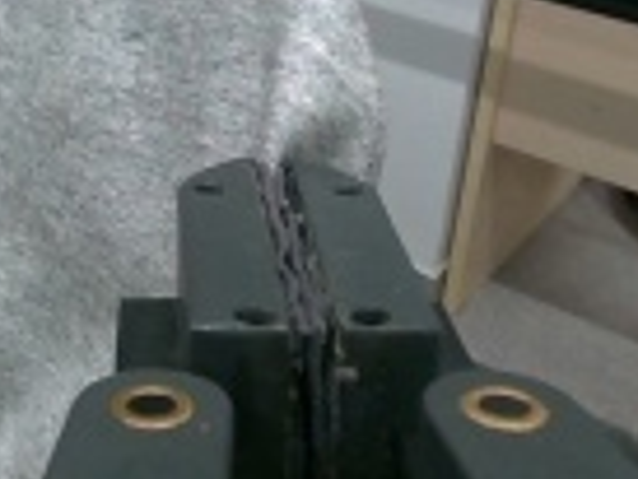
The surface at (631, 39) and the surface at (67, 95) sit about 1.263 m from each other.
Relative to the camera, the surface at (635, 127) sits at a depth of 1.376 m.
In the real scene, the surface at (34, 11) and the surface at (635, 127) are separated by 1.302 m, point to point.
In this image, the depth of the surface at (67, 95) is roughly 0.158 m.
